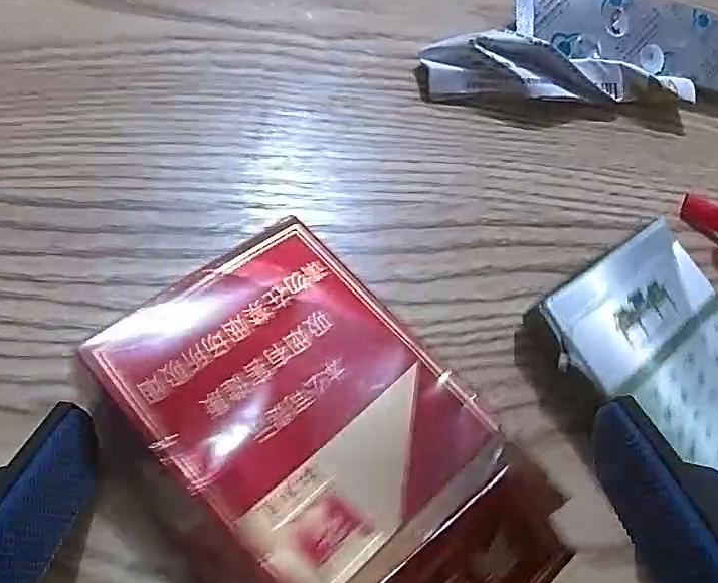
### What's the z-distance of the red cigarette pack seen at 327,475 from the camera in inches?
4.2

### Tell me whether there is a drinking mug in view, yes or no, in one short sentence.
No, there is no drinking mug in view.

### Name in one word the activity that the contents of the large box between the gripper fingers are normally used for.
Smoking

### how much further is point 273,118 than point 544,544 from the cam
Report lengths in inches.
2.3

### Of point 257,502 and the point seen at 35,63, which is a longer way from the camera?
point seen at 35,63

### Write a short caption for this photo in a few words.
Gripper over cigarette packs on a wooden surface

